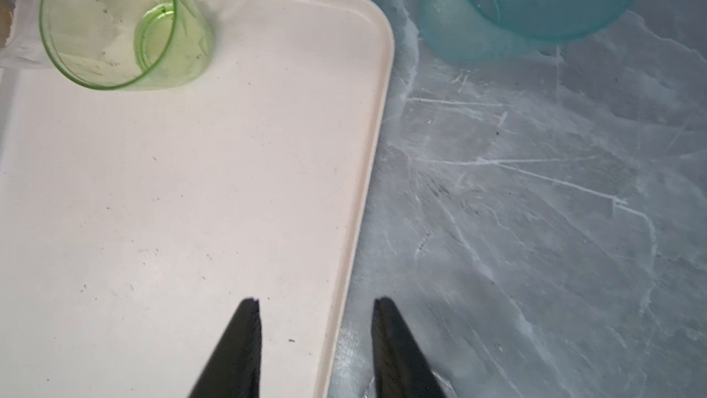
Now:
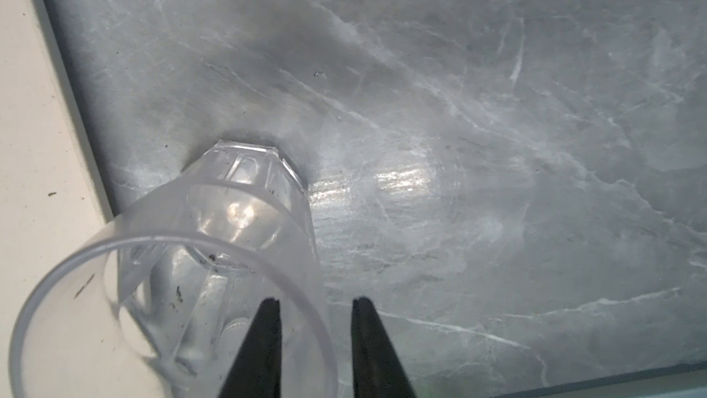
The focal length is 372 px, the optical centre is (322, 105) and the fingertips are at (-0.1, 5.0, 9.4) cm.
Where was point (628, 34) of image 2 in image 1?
out of view
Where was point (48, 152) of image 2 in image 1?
[304, 316]
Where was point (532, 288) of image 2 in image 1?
out of view
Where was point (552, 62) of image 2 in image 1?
out of view
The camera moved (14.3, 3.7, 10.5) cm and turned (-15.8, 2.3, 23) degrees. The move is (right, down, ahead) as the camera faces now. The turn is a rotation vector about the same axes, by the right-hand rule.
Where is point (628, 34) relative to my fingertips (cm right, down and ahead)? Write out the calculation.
Match in image 1: out of view, so can't triangulate
Depth ≈ 16.7 cm
Right of the camera ≈ 13.8 cm
Down from the camera ≈ -3.0 cm
From the fingertips = (right, down, depth) − fingertips = (13.8, -3.0, 16.7) − (-0.1, 5.0, 9.4) = (13.9, -8.0, 7.3) cm
Between the fingers? no
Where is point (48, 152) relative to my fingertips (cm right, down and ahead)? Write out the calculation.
Match in image 1: (304, 316)
Lens distortion: small
Corrected for the turn = (304, 316) rotated by (15.8, -2.3, -23) degrees = (348, 193)
Parallax in x = 348 − 48 = 300 px
Pixels from centre = 348 − 322 = 26 px
Depth = (focal length × move right − pixels from centre × move ahead) / parallax = (372 × 14.3 − 26 × 10.5) / 300 = (5319.6 − 273) / 300 = 5046.6 / 300 = 16.8 cm
Right of the camera = (x − centre x) × depth / focal length = (48 − 322) × 16.8 / 372 = -12.4 cm
Down from the camera = (y − centre y) × depth / focal length = (152 − 105) × 16.8 / 372 = 2.1 cm
From the fingertips = (right, down, depth) − fingertips = (-12.4, 2.1, 16.8) − (-0.1, 5.0, 9.4) = (-12.3, -2.9, 7.4) cm
Between the fingers? no
